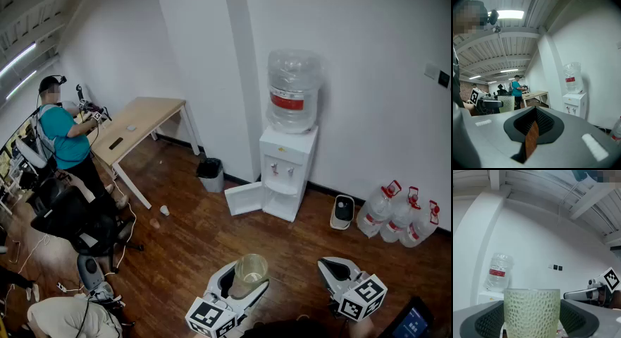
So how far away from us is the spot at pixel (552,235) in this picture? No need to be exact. approximately 5 feet
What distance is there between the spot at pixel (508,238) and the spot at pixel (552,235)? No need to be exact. approximately 3 feet
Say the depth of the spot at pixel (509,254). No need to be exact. approximately 4 feet
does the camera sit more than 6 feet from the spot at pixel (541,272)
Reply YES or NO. NO
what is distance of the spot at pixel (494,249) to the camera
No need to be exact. approximately 4 feet
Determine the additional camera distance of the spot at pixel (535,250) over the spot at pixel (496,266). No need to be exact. approximately 2 feet
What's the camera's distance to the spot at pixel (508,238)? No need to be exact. approximately 4 feet
